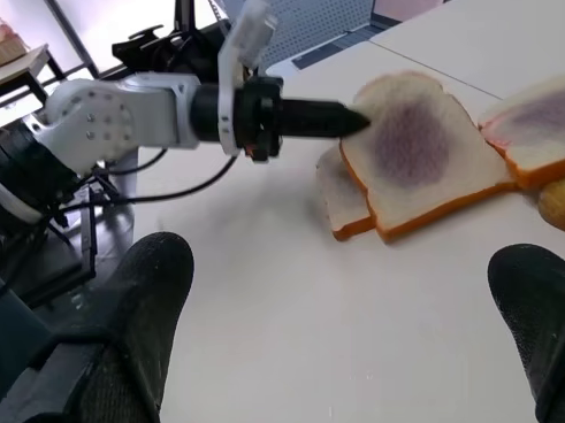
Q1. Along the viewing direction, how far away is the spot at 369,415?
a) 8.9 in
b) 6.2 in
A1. a)

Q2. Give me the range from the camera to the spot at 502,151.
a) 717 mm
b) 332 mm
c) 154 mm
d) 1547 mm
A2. b)

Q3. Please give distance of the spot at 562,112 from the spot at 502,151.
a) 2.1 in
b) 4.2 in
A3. a)

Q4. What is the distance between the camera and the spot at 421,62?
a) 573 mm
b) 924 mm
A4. a)

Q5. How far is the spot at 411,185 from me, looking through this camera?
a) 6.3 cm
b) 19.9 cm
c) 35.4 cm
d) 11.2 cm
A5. c)

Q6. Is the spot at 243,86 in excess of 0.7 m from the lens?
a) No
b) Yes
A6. a)

